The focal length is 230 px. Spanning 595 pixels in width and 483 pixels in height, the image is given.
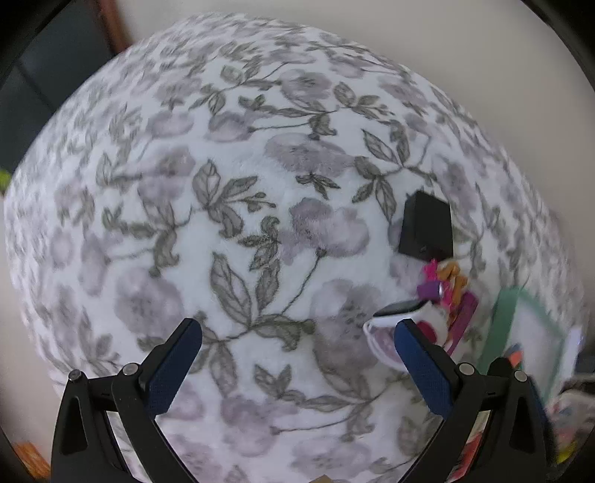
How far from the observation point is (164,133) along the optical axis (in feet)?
0.631

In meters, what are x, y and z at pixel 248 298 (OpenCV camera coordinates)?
(-0.035, 0.032, 0.164)

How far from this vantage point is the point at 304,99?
21.1 cm

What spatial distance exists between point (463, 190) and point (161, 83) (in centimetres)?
41.9

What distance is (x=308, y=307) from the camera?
0.545 feet

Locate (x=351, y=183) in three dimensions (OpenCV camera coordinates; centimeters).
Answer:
(4.8, -6.3, 19.0)

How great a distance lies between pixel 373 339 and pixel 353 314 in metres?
0.025

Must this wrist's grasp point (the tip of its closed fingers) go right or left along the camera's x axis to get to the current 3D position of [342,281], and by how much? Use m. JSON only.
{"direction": "right", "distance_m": 0.036}

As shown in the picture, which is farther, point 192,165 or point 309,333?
point 192,165

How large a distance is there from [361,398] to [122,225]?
25.9 centimetres

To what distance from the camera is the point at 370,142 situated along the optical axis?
20.3 centimetres

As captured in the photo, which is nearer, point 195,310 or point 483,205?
point 195,310

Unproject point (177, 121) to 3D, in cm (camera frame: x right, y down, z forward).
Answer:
(-13.2, -14.9, 19.7)

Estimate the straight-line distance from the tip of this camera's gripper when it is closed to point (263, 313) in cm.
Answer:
4.1

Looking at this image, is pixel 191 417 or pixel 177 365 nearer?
pixel 177 365

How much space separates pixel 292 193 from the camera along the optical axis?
0.184 metres

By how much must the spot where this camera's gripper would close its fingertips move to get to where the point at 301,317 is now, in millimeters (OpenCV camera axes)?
(4, 11, 34)

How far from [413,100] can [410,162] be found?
0.403 feet

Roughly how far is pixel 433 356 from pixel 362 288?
10.1 centimetres

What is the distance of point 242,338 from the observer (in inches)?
6.21

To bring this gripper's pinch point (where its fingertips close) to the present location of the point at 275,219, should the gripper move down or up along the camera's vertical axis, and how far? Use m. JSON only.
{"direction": "up", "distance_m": 0.063}

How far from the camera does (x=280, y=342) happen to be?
0.160 metres

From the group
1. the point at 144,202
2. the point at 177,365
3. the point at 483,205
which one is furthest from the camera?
the point at 483,205

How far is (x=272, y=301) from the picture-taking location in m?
0.165

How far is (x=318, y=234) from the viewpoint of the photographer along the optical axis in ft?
0.585

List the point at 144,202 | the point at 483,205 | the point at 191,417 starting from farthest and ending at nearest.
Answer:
the point at 483,205 → the point at 144,202 → the point at 191,417

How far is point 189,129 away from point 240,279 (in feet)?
0.550
